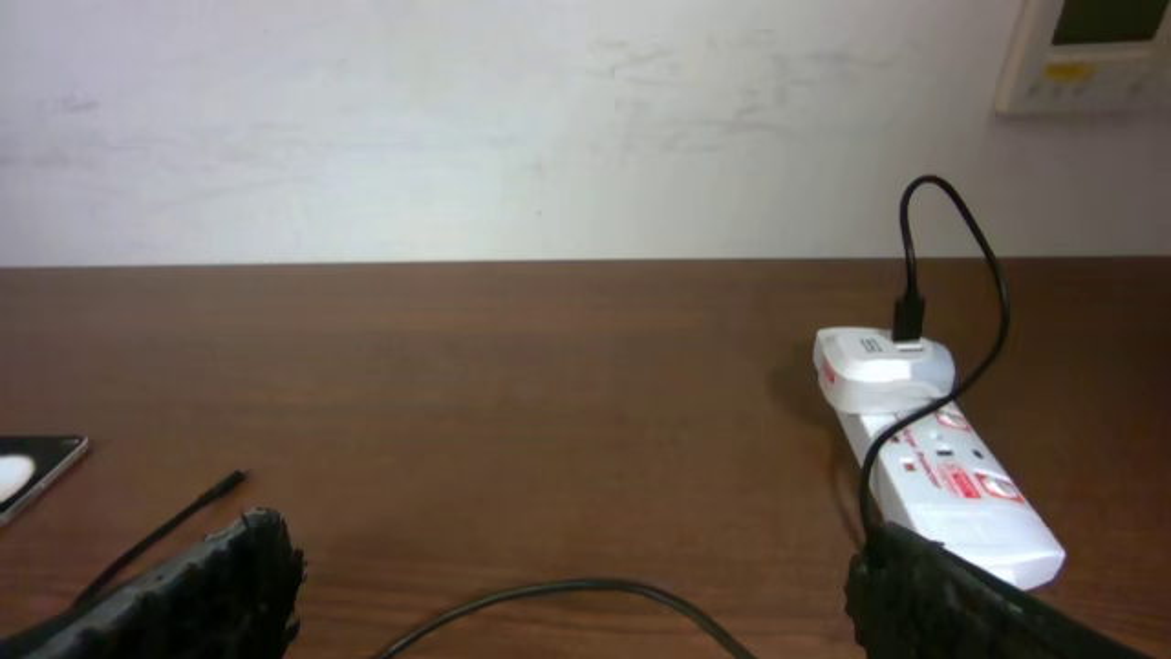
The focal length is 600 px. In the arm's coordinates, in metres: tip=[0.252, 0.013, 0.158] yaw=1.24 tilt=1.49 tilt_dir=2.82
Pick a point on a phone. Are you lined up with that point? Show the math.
Phone: pixel (39, 458)
Going straight down, the gripper lands: below the picture
Offset right in the picture ≈ -0.356 m
Offset up in the picture ≈ 0.216 m
Picture right, in the arm's axes = (cos(yaw), sin(yaw)) = (cos(1.24), sin(1.24)) = (0.325, 0.946)
Picture up, in the arm's axes = (-sin(yaw), cos(yaw)) = (-0.946, 0.325)
Move = offset right × picture right + offset up × picture up = -0.356 × (0.325, 0.946) + 0.216 × (-0.946, 0.325) = (-0.320, -0.267) m
Goal = tip + move = (0.252, 0.013) + (-0.320, -0.267) = (-0.068, -0.254) m
Length of the move = √((-0.320)² + (-0.267)²) = 0.417 m
Lined up (within 0.02 m)? 0.417 ≥ 0.02, so no
